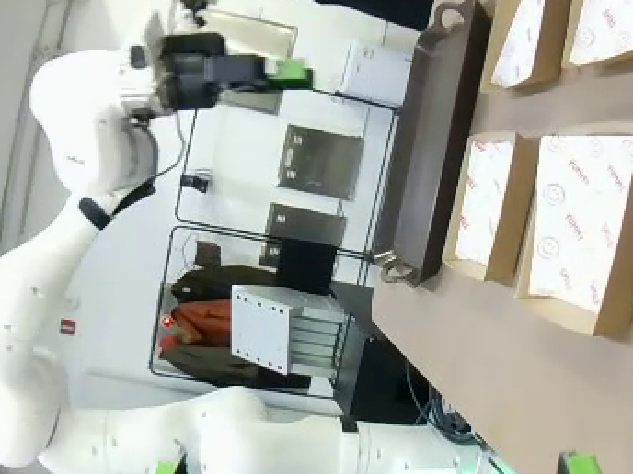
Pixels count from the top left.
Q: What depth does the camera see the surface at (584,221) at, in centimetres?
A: It's about 47.0 cm away.
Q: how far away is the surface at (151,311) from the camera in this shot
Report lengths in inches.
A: 180.5 in.
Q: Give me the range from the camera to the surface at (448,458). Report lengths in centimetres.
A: The camera is 94.6 cm from the surface at (448,458).
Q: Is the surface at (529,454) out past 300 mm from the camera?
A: Yes
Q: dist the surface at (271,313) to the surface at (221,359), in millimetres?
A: It comes to 2214 mm.
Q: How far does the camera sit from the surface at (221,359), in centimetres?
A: The camera is 417.0 cm from the surface at (221,359).
